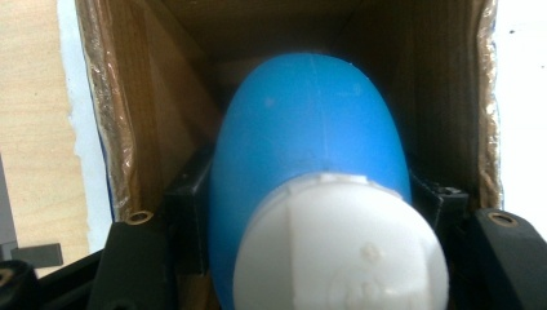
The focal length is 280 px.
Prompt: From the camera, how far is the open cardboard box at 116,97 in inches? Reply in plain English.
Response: Somewhere near 2.9 inches.

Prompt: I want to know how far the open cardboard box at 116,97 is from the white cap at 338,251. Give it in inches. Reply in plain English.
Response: ~2.6 inches

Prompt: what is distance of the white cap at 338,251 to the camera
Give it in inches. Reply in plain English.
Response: Maybe 2.1 inches.

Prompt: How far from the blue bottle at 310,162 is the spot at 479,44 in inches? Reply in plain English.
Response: Looks like 2.0 inches.

